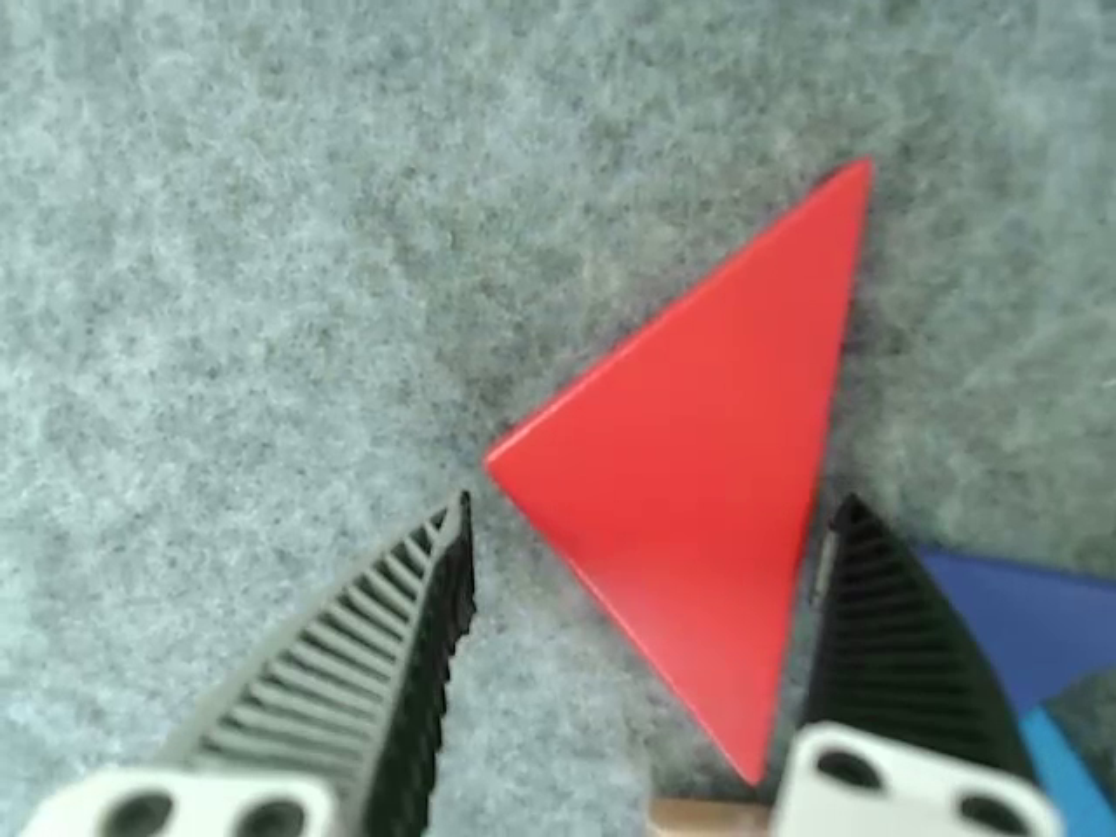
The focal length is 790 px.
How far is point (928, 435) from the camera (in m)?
0.119
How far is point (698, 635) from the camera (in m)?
0.119
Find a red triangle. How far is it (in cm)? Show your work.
Position in the image: (668, 471)
Opposite edges: (529, 420), (816, 471)
Size in the image = √((816 - 529)² + (471 - 420)²) = 291 px
True size ≈ 4.2 cm
Distance = focal length × true size / size in the image = 790 × 4.2 / 291 = 11.4 cm
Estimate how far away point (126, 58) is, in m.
0.117
